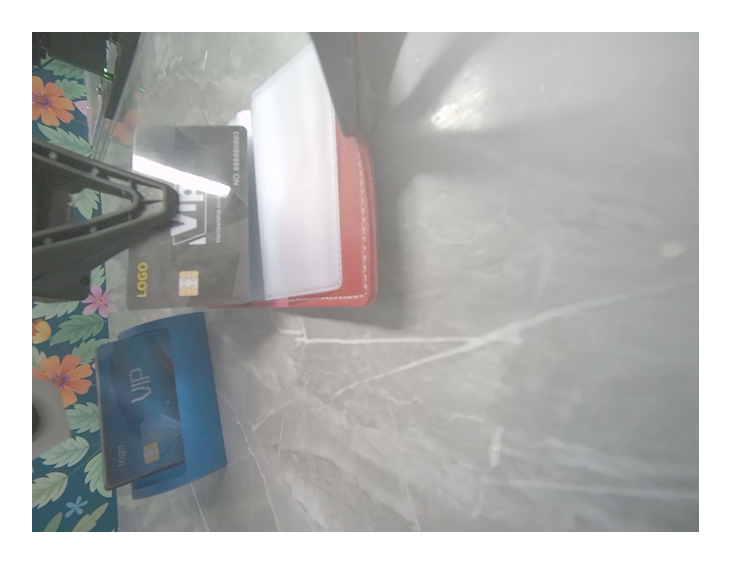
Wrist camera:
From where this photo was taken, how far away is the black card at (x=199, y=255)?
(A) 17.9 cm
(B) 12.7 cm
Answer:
B
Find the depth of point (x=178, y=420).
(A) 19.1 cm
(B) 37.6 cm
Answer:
A
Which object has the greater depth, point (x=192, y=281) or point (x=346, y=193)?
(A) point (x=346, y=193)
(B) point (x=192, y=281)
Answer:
B
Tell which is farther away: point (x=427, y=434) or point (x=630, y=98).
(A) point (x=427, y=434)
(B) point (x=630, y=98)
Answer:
A
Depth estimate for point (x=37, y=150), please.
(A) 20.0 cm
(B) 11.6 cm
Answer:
B
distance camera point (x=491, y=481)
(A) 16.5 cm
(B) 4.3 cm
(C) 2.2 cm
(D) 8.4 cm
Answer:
D
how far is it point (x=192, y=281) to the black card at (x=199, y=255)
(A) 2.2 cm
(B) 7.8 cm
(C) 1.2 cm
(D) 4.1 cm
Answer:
C
